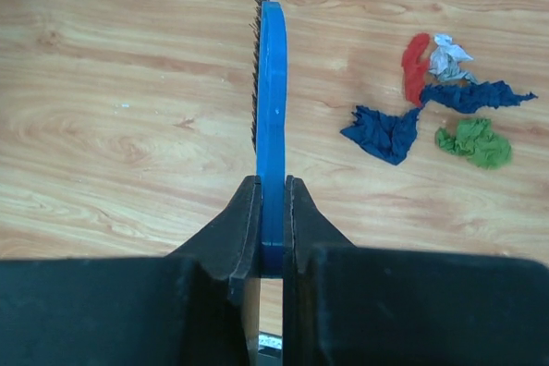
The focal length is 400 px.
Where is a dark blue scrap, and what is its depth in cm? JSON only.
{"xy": [382, 132], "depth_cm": 39.7}
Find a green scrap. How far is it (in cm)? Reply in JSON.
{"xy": [477, 144], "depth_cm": 37.8}
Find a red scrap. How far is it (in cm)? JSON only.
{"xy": [414, 66], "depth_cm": 40.0}
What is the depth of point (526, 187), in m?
0.393
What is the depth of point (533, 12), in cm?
40.0
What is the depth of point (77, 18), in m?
0.460
